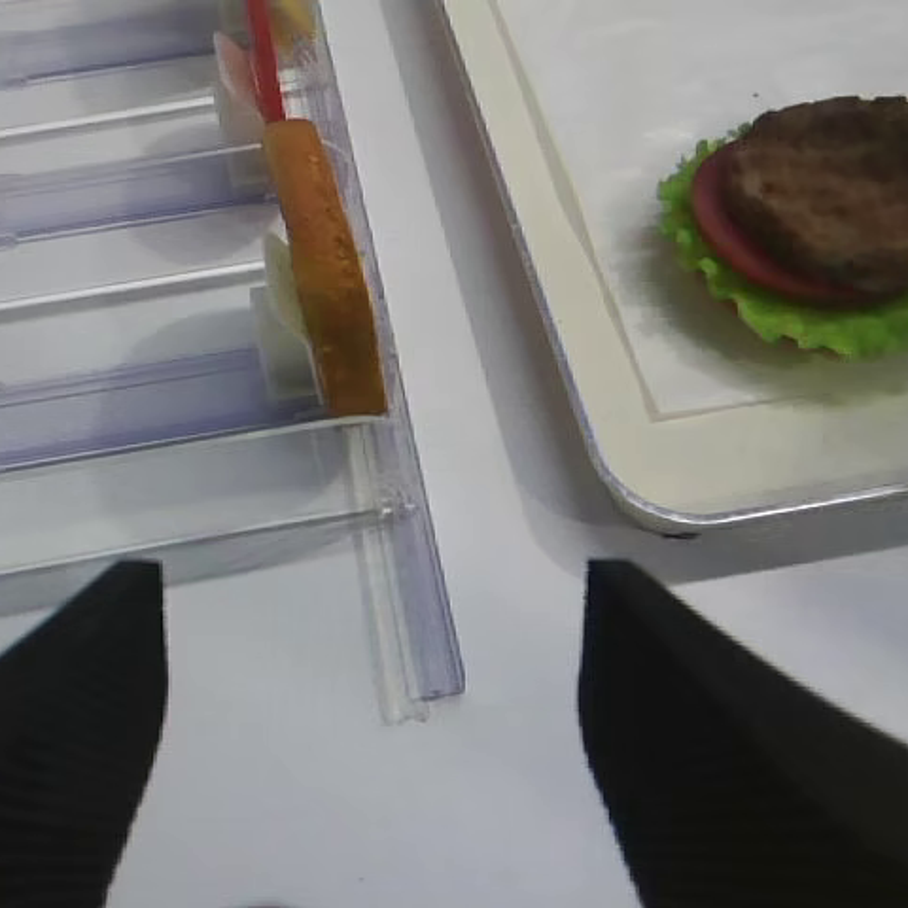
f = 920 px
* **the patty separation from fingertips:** 31.2 centimeters.
